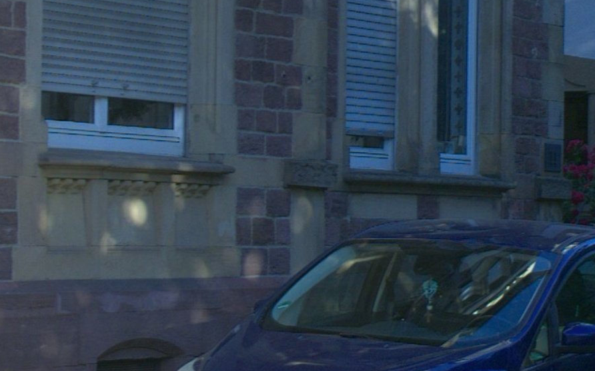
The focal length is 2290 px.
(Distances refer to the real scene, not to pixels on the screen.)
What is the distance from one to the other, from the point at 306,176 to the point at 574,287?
4.34m

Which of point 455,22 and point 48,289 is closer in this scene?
point 48,289

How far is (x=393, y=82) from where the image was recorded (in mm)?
17370

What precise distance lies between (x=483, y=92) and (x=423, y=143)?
4.38 ft

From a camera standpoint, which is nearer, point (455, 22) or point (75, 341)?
point (75, 341)

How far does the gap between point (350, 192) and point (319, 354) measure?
495cm

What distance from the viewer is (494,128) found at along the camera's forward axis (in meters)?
18.7

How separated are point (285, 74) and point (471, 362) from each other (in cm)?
478

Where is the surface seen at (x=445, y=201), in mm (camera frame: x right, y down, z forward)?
(1140, 123, 17531)

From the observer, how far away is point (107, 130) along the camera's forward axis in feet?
46.2

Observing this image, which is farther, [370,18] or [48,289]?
[370,18]

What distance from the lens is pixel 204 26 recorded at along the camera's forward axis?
48.6ft

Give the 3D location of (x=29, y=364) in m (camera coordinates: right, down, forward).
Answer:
(-1.52, 1.01, 12.97)

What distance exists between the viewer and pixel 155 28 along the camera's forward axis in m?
14.4

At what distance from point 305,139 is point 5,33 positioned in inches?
125

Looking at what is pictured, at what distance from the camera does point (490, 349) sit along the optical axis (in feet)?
37.3

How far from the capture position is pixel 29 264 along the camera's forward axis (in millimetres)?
13084

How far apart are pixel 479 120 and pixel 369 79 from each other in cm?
204

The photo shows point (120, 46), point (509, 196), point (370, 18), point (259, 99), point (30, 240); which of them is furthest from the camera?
point (509, 196)

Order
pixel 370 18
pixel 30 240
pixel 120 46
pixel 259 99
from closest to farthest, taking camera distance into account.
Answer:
pixel 30 240, pixel 120 46, pixel 259 99, pixel 370 18

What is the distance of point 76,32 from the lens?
542 inches

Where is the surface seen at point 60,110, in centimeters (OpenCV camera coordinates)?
(-147, -46, 1420)

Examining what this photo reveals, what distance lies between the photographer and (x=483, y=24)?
18.8 metres
